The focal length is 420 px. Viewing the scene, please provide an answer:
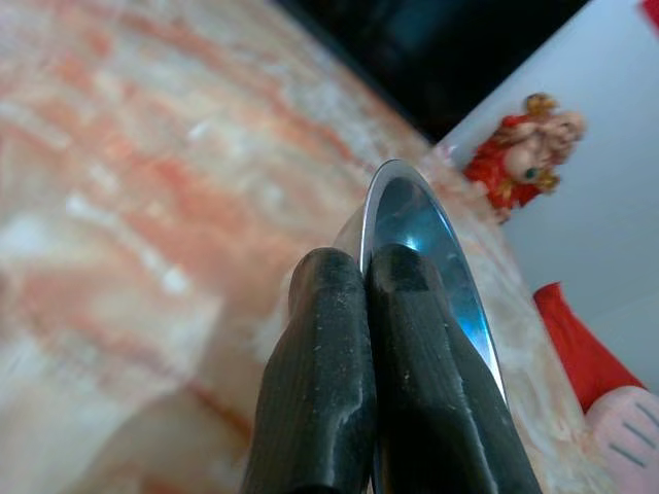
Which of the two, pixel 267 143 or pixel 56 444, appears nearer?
pixel 56 444

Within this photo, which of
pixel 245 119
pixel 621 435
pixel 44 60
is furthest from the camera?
pixel 621 435

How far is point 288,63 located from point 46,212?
0.457 meters

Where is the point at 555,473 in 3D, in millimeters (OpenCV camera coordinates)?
(192, 198, 354)

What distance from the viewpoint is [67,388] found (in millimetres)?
150

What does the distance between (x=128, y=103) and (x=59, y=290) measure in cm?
16.1

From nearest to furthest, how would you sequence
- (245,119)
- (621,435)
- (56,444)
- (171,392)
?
(56,444) < (171,392) < (245,119) < (621,435)

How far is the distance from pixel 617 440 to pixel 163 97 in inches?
40.19

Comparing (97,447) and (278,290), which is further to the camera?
(278,290)

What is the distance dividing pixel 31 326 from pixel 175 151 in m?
0.158

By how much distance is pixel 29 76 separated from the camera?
236 mm

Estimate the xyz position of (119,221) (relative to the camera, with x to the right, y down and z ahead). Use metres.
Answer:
(-0.111, -0.012, 0.214)

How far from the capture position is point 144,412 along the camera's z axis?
6.41 inches

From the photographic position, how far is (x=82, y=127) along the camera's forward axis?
0.784 ft

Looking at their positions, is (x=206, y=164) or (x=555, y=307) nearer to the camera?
(x=206, y=164)

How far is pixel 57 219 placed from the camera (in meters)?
0.191

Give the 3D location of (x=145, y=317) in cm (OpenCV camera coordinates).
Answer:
(-8.6, 3.4, 19.0)

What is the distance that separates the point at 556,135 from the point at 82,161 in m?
1.436

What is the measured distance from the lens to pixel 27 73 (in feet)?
0.776

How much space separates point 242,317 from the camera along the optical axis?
0.229 metres

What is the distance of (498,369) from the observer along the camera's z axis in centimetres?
22.2

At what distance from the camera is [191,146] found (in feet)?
0.975

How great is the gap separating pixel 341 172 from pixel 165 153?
0.715ft
